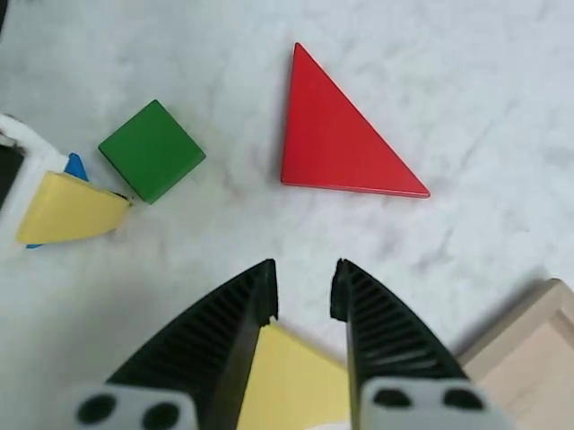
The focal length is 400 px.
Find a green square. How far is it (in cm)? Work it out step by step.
Position in the image: (150, 150)
Opposite edges: (127, 122), (177, 181)
Apparent size = sqrt((177 - 127)**2 + (181 - 122)**2) = 77 px
Physical size ~ 3.5 cm
Depth = focal length * physical size / apparent size = 400 * 3.5 / 77 = 18.2 cm
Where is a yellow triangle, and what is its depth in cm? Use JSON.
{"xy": [298, 389], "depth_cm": 17.9}
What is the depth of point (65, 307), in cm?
18.5
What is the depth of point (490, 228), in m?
0.195
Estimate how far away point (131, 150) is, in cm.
18.6
